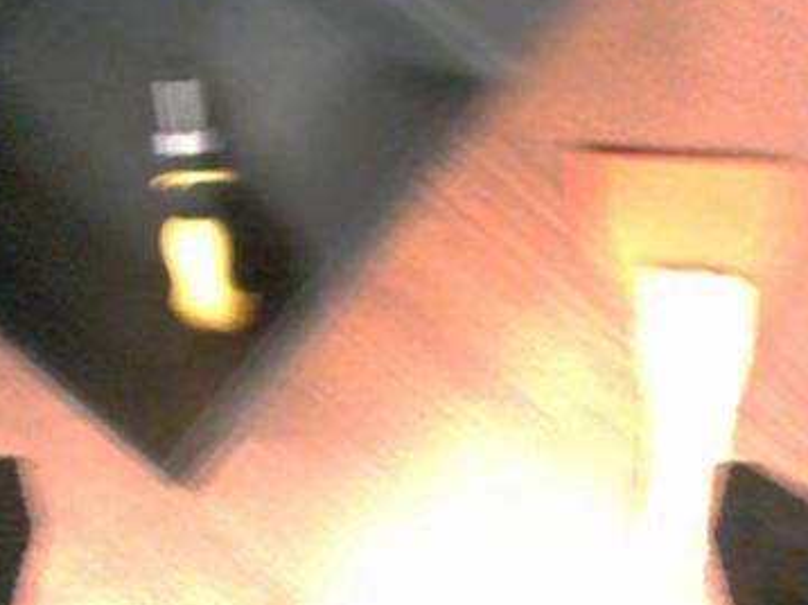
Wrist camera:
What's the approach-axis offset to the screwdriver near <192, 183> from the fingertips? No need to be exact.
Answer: 240 mm
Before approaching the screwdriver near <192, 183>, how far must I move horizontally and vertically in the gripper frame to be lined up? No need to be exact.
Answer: 83 mm left, 49 mm down
